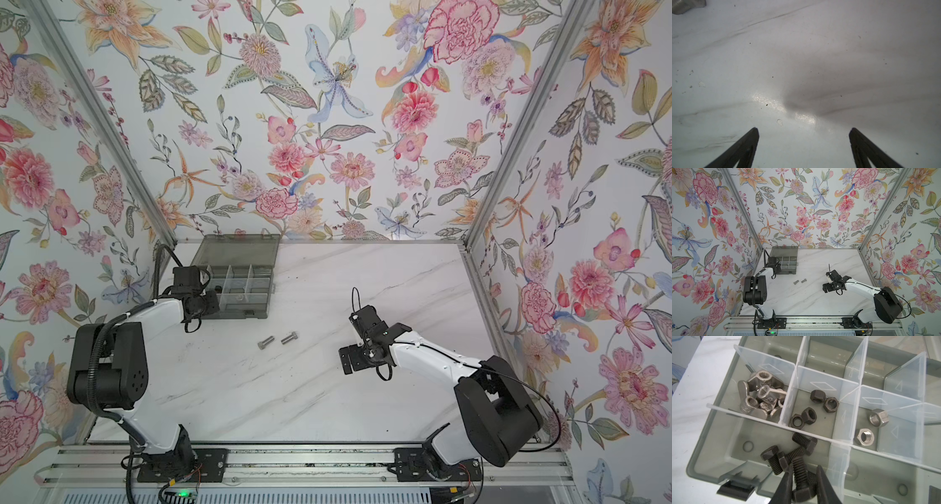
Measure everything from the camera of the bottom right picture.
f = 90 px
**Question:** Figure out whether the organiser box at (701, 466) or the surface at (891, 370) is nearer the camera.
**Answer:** The organiser box at (701, 466)

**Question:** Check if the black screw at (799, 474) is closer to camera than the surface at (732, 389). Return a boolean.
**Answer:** True

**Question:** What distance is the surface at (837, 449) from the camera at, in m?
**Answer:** ~0.118 m

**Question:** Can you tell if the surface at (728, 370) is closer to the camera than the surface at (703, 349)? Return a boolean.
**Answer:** True

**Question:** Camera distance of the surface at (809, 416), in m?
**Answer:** ~0.131 m

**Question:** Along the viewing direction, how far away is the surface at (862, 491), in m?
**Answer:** ~0.140 m

